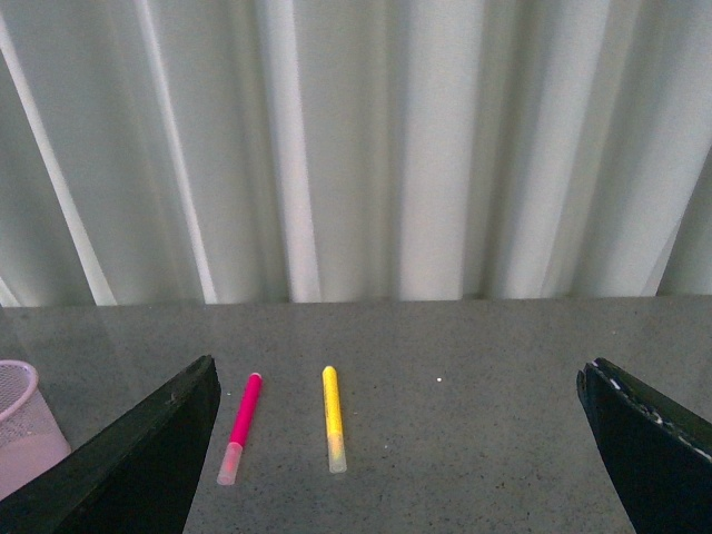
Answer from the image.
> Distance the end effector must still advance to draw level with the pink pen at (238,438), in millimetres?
214 millimetres.
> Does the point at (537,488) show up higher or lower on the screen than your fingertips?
Lower.
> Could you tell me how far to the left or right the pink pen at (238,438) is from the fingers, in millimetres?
Left 123 millimetres.
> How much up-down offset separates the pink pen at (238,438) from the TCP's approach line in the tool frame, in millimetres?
Down 285 millimetres.
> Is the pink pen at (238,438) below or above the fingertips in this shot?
Below.
